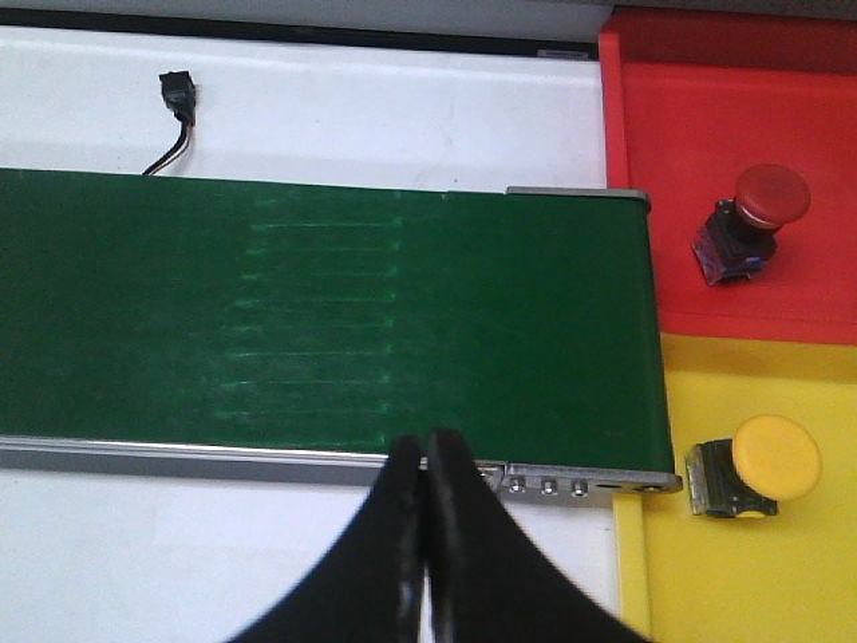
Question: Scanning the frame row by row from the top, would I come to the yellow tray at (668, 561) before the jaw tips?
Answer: No

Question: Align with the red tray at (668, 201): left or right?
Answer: right

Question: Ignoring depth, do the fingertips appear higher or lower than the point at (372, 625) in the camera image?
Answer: Higher

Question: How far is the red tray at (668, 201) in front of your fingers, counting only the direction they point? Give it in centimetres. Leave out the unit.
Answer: 34.5

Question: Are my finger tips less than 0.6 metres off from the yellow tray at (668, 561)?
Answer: Yes

